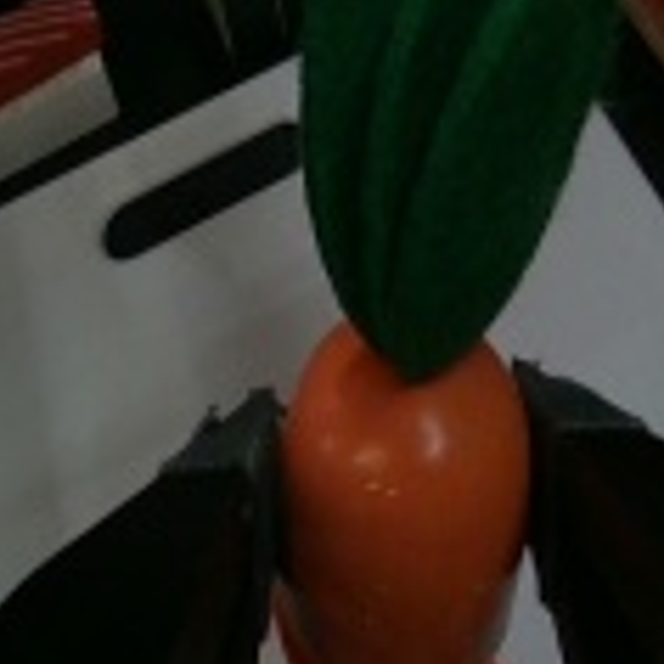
Estimate the camera's range to the white cutting board located at (25, 441).
~0.312 meters.
Estimate the camera's range to point (42, 396).
~0.319 meters.
Estimate the camera's range to point (509, 486).
~0.117 meters.
Estimate the camera's range to point (633, 120).
~0.331 meters.
Estimate the camera's range to point (250, 25).
~0.366 meters.
Estimate the camera's range to point (351, 576).
~0.116 meters.
Give an estimate of the distance between the white cutting board located at (25, 441) and point (351, 576).
~0.225 meters.
